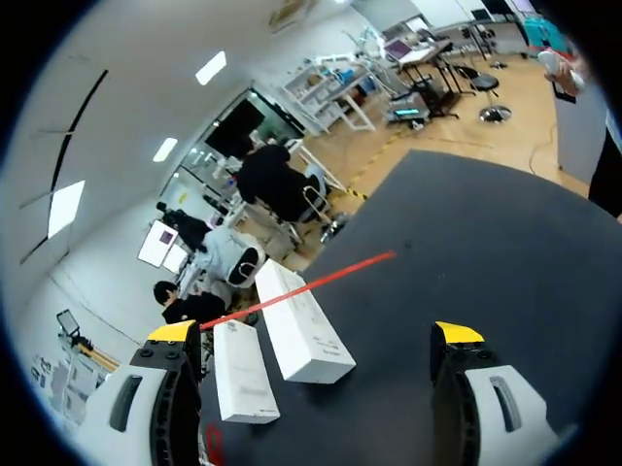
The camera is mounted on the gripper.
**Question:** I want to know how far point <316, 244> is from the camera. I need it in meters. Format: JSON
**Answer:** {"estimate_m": 1.989}

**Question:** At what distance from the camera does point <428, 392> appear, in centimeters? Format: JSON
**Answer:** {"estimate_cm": 18.6}

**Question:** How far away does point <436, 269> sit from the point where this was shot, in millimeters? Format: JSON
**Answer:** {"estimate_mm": 289}

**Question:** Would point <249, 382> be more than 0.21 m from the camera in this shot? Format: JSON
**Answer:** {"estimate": true}

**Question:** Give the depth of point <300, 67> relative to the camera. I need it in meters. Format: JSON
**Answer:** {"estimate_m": 3.329}

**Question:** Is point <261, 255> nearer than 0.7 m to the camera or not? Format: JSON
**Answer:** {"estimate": false}

